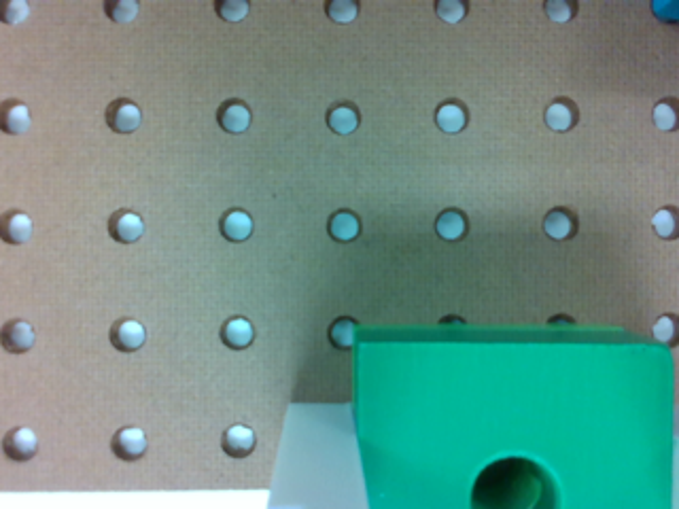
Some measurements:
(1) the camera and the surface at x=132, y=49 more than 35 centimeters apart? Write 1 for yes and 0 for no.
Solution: 0
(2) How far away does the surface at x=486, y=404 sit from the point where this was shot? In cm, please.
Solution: 11.9 centimeters
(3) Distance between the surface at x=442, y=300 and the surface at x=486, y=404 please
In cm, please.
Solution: 3.5 centimeters
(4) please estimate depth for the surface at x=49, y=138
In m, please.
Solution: 0.147 meters
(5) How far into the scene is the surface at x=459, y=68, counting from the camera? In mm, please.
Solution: 148 millimeters
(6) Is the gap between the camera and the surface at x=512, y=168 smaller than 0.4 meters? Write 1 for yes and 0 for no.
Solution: 1
